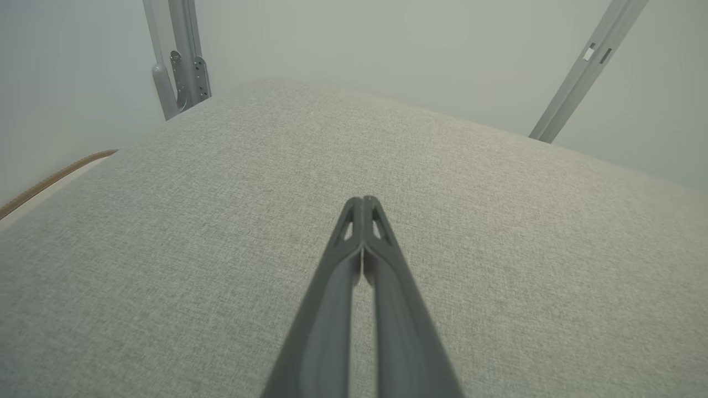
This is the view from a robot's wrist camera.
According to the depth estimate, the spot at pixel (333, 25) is 66.7 centimeters from the camera.
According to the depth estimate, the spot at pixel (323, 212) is 22.2 centimeters from the camera.
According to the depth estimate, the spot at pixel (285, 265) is 18.5 centimeters from the camera.
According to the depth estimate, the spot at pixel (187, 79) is 81.2 centimeters from the camera.
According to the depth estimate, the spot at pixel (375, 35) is 66.0 centimeters from the camera.
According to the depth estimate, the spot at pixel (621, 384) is 15.7 centimeters from the camera.
